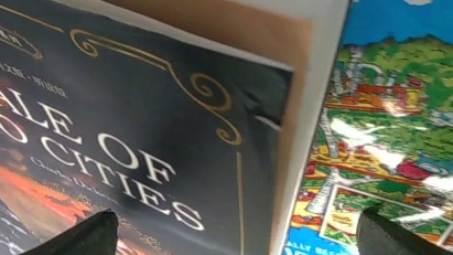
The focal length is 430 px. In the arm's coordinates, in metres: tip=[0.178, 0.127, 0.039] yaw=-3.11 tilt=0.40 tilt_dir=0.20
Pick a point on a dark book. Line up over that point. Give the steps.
Dark book: pixel (81, 112)
Going straight down, the gripper lands at: (236, 220)
Gap right in the image ≈ -0.033 m
Gap up in the image ≈ 0.055 m
Image right, in the arm's axes = (cos(yaw), sin(yaw)) = (cos(-3.11), sin(-3.11)) = (-1.000, -0.032)
Image up, in the arm's axes = (-sin(yaw), cos(yaw)) = (0.032, -1.000)
Move = gap right · image right + gap up · image up = -0.033 · (-1.000, -0.032) + 0.055 · (0.032, -1.000) = (0.035, -0.054) m
Goal = tip + move = (0.178, 0.127) + (0.035, -0.054) = (0.213, 0.073) m
Distance to move = √(0.035² + (-0.054)²) = 0.064 m
Already lined up (within 0.02 m)? 0.064 ≥ 0.02, so no
